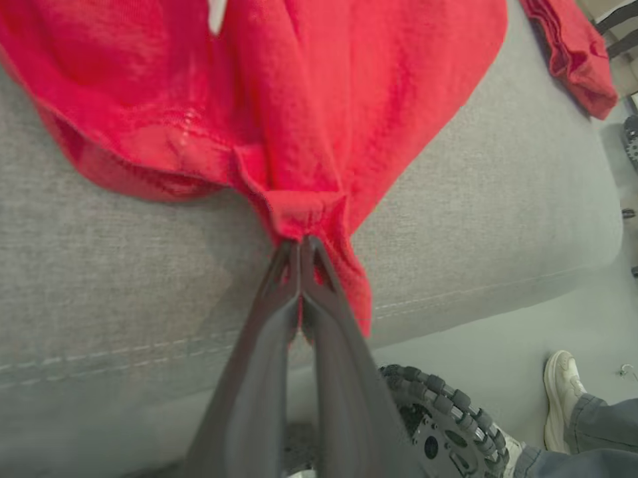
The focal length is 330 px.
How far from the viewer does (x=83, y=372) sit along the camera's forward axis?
0.314 feet

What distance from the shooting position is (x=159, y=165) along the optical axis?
98mm

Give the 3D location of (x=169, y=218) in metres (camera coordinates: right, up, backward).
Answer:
(-0.050, 0.007, -0.104)

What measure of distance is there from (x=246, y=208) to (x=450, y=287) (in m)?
0.140

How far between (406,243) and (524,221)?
5.05 inches

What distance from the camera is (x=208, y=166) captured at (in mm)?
107

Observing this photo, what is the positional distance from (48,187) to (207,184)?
0.047 metres

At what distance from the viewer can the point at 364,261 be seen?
15.6cm

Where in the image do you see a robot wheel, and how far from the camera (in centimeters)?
[443,425], 38.7 centimeters

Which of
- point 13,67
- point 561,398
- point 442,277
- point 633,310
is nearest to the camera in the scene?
point 13,67

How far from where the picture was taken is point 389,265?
0.546ft

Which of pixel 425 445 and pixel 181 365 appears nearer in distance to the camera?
pixel 181 365

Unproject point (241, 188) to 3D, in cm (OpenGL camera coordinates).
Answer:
(-2.7, 1.8, -11.3)

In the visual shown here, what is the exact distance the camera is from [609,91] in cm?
35.2

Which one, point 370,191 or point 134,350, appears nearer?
point 134,350

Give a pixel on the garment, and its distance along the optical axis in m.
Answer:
(264, 99), 0.110 m

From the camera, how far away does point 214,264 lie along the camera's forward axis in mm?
114

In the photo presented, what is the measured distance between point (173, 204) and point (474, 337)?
75.5cm

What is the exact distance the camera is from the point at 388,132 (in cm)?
15.1
